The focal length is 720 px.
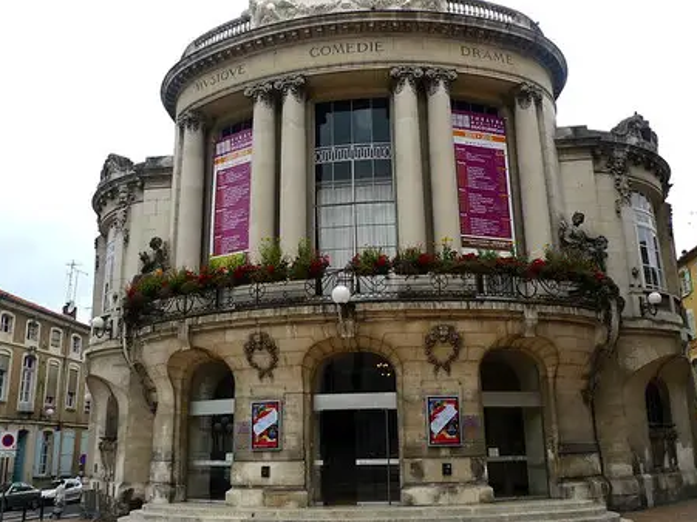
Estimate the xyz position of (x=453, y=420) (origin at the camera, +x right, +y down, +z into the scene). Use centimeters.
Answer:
(284, 431, 1957)

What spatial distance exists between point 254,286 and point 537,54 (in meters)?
13.5

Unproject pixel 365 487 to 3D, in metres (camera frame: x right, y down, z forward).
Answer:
(0.49, 6.46, 20.71)

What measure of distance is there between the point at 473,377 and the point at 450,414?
1.23m

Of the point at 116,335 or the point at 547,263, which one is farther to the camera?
the point at 116,335

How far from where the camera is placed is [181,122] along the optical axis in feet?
89.2

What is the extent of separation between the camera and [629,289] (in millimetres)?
25819

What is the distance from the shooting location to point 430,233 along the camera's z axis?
23192mm

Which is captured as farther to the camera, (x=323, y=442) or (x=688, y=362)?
(x=688, y=362)

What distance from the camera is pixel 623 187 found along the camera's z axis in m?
26.9

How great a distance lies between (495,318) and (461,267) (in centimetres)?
171

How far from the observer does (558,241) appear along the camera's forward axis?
80.9ft

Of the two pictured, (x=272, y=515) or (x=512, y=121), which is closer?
(x=272, y=515)

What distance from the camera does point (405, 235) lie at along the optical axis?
2228cm

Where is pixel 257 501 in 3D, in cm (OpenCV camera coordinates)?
(-246, 648, 1957)

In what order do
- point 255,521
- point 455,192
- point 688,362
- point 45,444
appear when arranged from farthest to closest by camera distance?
point 45,444 > point 688,362 > point 455,192 > point 255,521

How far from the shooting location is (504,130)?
83.5 feet

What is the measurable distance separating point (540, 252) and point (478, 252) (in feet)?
6.81

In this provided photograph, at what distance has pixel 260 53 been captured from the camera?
25.2m

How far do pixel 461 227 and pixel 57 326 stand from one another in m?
38.2

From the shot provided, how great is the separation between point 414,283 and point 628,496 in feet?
32.0

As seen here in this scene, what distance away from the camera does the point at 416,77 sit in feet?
78.6

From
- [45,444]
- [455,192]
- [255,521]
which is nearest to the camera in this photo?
[255,521]
